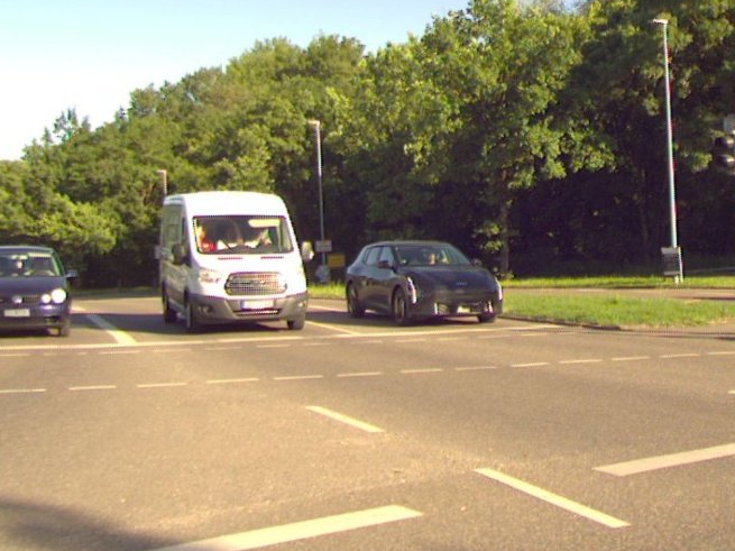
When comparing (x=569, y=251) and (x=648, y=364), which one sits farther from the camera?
(x=569, y=251)

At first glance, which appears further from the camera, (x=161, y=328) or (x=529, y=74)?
(x=529, y=74)

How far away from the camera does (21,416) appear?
9.00 meters

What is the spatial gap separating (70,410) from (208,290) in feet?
29.9

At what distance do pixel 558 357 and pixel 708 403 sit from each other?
12.3ft

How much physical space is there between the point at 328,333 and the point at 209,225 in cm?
418

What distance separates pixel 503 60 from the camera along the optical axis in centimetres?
4158

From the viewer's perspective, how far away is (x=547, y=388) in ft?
33.3

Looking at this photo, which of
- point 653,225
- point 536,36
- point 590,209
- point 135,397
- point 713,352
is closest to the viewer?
point 135,397

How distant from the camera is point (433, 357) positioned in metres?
13.4

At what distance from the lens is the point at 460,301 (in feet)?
64.0

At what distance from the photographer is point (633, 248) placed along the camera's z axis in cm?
4851

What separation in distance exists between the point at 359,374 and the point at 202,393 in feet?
6.36

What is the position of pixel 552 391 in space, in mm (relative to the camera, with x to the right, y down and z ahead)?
(1705, 1013, 10088)

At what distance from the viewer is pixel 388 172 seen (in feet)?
171

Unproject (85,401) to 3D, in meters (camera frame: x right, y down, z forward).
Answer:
(-2.39, 1.02, 9.88)

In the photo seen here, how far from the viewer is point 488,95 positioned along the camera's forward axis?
44.3 m

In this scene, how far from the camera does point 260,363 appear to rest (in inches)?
521

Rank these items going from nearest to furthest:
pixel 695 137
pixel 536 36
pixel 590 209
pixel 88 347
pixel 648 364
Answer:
1. pixel 648 364
2. pixel 88 347
3. pixel 695 137
4. pixel 536 36
5. pixel 590 209

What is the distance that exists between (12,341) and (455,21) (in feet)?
98.2

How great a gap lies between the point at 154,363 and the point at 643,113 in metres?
34.7

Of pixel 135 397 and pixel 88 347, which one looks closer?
pixel 135 397

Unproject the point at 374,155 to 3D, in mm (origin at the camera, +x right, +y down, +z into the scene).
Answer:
(472, -6306, 60336)
